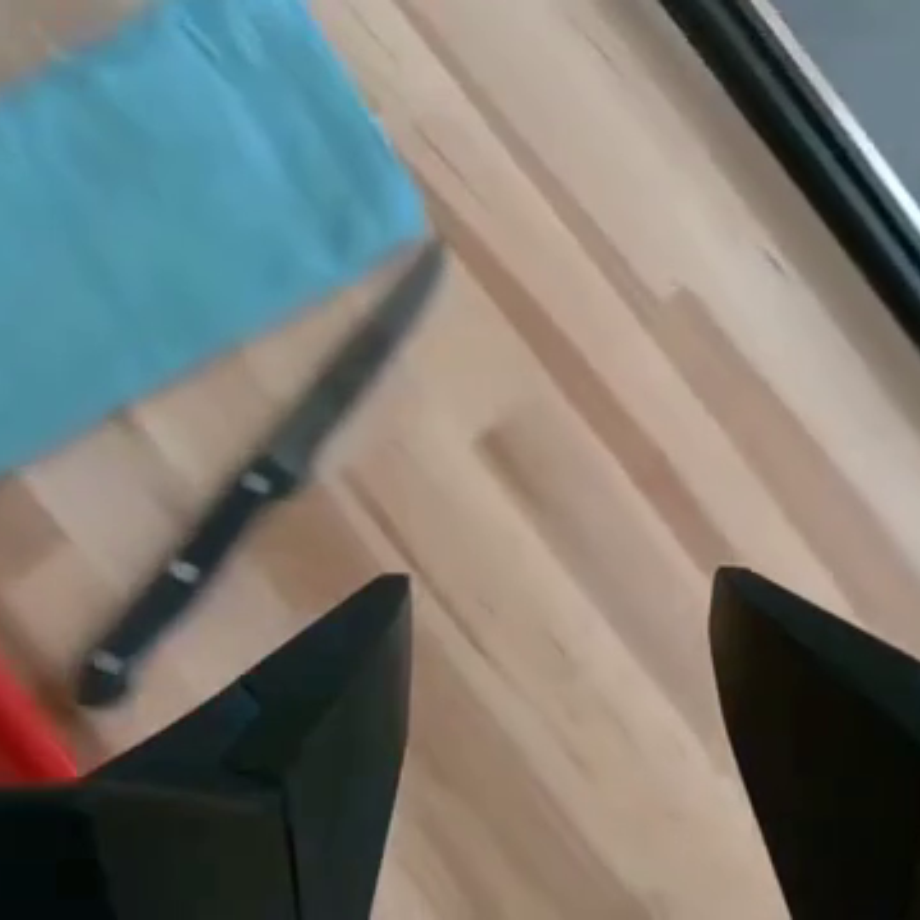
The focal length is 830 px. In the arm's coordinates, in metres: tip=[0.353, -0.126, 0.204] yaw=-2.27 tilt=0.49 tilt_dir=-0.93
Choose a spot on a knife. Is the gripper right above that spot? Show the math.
Knife: pixel (249, 499)
Spot straight below the gripper: (439, 577)
Offset right in the image ≈ -0.069 m
Offset up in the image ≈ 0.028 m
Image right, in the arm's axes = (cos(yaw), sin(yaw)) = (cos(-2.27), sin(-2.27)) = (-0.644, -0.765)
Image up, in the arm's axes = (-sin(yaw), cos(yaw)) = (0.765, -0.644)
Move = offset right × image right + offset up × image up = -0.069 × (-0.644, -0.765) + 0.028 × (0.765, -0.644) = (0.066, 0.035) m
Target = tip + move = (0.353, -0.126) + (0.066, 0.035) = (0.419, -0.091) m
Distance to move = √(0.066² + 0.035²) = 0.075 m
Lined up (within 0.02 m)? 0.075 ≥ 0.02, so no
